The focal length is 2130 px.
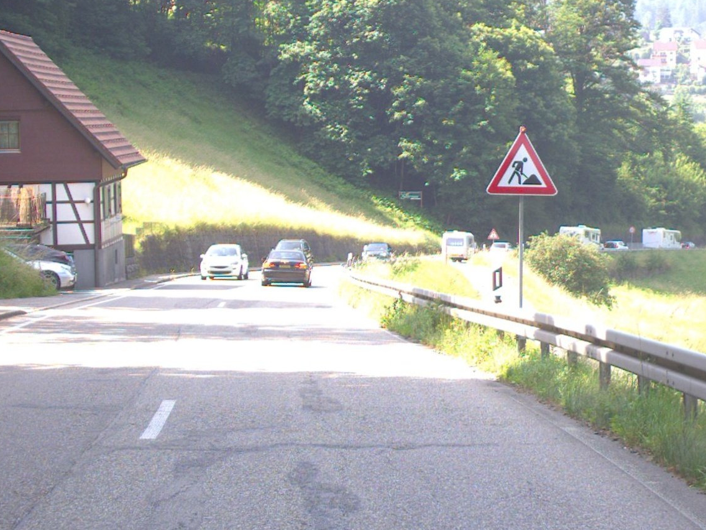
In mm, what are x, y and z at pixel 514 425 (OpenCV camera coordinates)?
(1337, 1312, 17563)

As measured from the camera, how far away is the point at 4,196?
2621 inches

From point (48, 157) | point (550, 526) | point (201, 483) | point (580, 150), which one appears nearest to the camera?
point (550, 526)

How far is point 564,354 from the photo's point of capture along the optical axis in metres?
22.1

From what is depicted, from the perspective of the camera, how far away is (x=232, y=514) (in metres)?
11.8

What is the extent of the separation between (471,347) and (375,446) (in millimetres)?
13235

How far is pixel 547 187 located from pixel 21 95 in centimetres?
4693

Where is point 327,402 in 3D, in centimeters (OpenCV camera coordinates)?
(-24, 127, 1971)

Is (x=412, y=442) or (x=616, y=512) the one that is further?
(x=412, y=442)

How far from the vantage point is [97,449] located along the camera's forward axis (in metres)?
15.4

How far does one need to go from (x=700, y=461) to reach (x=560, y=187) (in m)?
11.6

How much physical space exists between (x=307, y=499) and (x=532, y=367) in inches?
429

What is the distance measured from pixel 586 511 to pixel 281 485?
2.12 m

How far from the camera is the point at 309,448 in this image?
609 inches

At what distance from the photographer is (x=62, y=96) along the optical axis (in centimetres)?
6983

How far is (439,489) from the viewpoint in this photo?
12947 millimetres

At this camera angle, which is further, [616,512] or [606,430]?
[606,430]

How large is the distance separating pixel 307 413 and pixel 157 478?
5.19 meters

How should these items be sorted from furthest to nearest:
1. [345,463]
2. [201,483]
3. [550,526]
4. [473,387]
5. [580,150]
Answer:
1. [580,150]
2. [473,387]
3. [345,463]
4. [201,483]
5. [550,526]

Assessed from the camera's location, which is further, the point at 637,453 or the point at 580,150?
the point at 580,150

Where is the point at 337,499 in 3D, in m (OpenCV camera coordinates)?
(-0.09, 1.37, 12.56)

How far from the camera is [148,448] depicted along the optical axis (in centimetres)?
1546

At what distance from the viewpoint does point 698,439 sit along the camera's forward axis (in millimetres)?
14112
